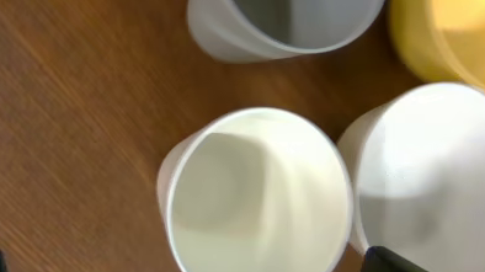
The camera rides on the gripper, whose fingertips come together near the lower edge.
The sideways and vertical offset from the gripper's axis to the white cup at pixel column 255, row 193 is 0.037 m right and 0.059 m down.
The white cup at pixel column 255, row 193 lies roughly 0.134 m from the fingertips.
